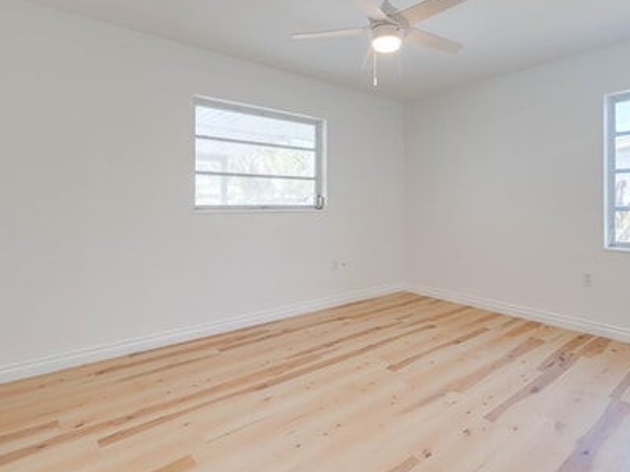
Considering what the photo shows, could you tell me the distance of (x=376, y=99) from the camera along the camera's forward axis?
471 cm

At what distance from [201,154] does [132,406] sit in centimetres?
206

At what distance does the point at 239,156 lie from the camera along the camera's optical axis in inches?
153

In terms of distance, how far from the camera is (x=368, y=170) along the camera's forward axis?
15.6 ft

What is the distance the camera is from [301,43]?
3.24 m

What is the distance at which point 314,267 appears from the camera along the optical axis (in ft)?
14.3

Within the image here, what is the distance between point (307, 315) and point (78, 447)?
7.68 ft

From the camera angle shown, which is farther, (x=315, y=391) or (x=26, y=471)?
(x=315, y=391)

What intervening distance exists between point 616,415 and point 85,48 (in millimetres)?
4186

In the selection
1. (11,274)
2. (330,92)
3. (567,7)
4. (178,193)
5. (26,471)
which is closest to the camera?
(26,471)

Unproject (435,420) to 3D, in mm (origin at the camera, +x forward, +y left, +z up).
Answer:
(2143, -668, -986)

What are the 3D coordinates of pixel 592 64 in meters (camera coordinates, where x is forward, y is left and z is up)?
(3.07, -2.48, 1.54)

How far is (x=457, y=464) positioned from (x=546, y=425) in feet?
2.04

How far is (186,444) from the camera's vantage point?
2102 mm

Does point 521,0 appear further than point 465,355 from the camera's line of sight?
No

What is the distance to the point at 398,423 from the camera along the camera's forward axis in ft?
7.01

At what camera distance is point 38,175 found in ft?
9.63

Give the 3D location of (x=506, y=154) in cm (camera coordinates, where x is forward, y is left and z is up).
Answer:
(385, -205, 87)

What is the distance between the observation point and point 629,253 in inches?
118

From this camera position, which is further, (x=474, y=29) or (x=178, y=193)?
(x=178, y=193)

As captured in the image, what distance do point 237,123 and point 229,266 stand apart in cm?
137

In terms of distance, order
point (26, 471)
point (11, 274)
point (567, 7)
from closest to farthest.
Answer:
point (26, 471), point (567, 7), point (11, 274)

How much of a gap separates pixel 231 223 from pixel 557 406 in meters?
2.91
